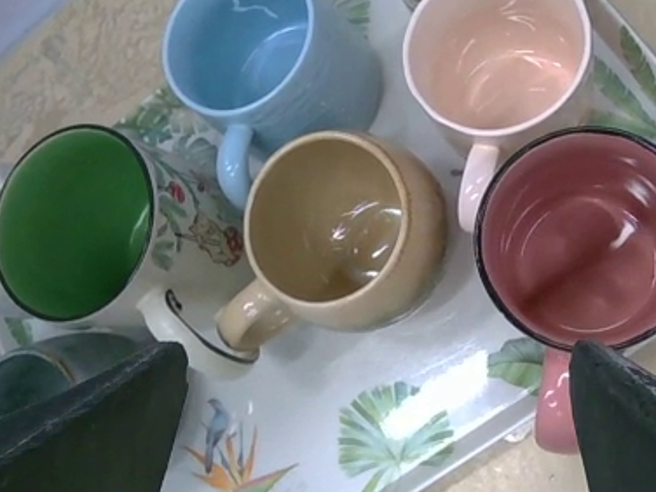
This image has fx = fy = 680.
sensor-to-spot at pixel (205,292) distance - 15 inches
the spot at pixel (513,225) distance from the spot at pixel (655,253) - 3 inches
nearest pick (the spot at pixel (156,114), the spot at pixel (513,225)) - the spot at pixel (513,225)
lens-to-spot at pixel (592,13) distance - 15 inches
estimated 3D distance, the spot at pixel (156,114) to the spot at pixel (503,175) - 12 inches
